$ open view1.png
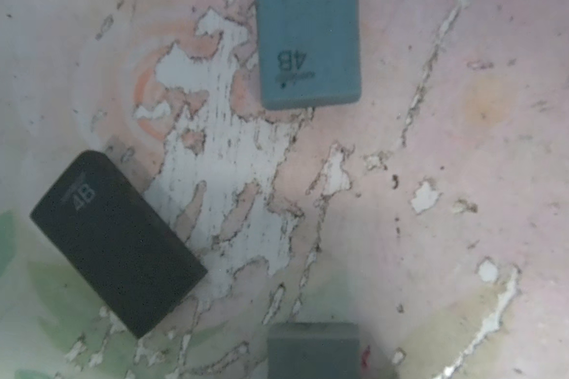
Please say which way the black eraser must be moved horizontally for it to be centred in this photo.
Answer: Right
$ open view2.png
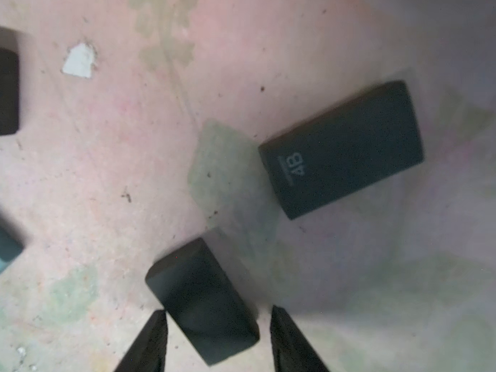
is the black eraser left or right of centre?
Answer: Right
